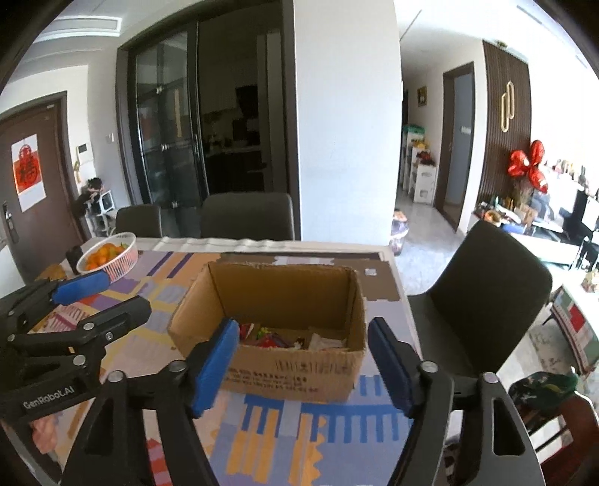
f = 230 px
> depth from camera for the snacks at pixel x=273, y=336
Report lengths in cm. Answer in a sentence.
It's about 37 centimeters away.
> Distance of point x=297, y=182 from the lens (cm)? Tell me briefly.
136 centimeters or so.
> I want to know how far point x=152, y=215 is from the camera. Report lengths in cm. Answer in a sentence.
It's about 82 centimeters away.
